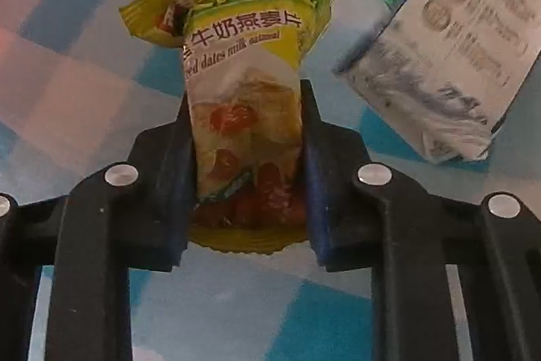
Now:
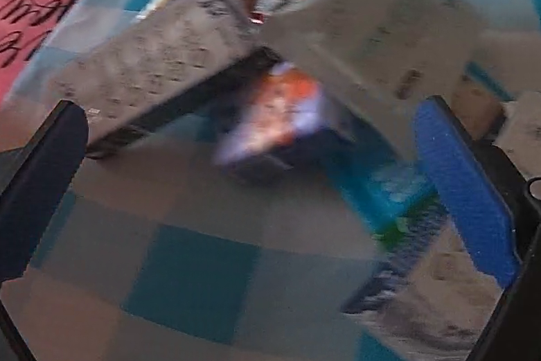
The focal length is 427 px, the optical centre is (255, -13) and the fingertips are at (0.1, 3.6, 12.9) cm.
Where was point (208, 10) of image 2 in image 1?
out of view
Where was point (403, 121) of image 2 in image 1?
out of view
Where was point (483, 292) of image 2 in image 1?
[484, 53]
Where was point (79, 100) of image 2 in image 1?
out of view
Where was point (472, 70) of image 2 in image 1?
out of view
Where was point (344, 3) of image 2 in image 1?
out of view
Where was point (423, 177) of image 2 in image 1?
out of view
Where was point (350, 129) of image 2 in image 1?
out of view
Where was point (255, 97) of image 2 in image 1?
out of view
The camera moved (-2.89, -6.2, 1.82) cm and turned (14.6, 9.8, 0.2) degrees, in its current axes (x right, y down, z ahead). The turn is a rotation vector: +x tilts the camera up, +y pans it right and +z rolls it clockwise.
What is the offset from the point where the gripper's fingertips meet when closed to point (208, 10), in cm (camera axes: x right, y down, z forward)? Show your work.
In image 1: out of view, so can't triangulate
Depth ≈ 23.8 cm
Right of the camera = (x - centre x) × depth / focal length = (208 - 255) × 23.8 / 427 = -2.6 cm
Down from the camera = (y - centre y) × depth / focal length = (10 - (-13)) × 23.8 / 427 = 1.3 cm
From the fingertips = (right, down, depth) - fingertips = (-2.6, 1.3, 23.8) - (0.1, 3.6, 12.9) = (-2.7, -2.3, 10.9) cm
Is that point where the fingertips would close? no
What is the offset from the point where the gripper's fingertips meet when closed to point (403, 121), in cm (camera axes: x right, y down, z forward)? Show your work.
In image 1: out of view, so can't triangulate
Depth ≈ 17.4 cm
Right of the camera ≈ 6.5 cm
Down from the camera ≈ 5.9 cm
From the fingertips = (right, down, depth) - fingertips = (6.5, 5.9, 17.4) - (0.1, 3.6, 12.9) = (6.4, 2.3, 4.5) cm
Is that point where the fingertips would close? no
